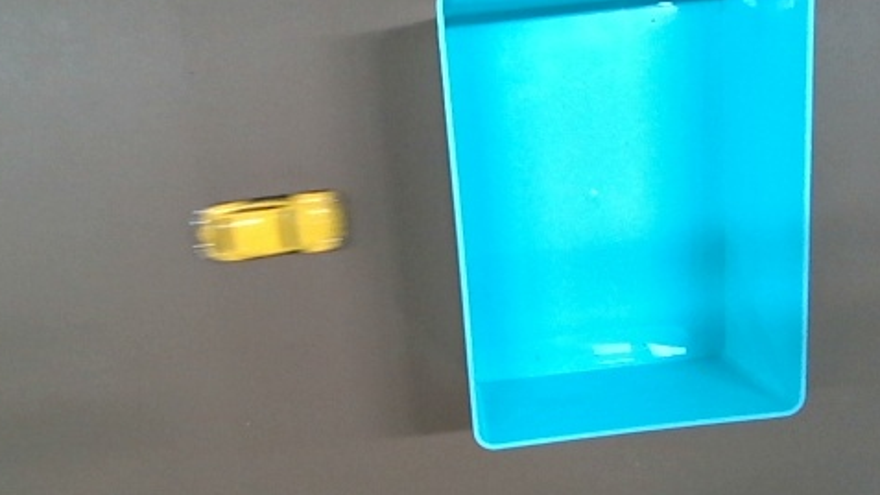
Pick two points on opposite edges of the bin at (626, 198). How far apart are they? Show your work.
Physical size ~ 25.2 cm
Edges: (455, 213), (810, 182)
Size in the image = sqrt((810 - 455)**2 + (213 - 182)**2) = 356 px
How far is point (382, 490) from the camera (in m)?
0.629
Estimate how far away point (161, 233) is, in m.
0.579
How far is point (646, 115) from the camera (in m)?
0.566
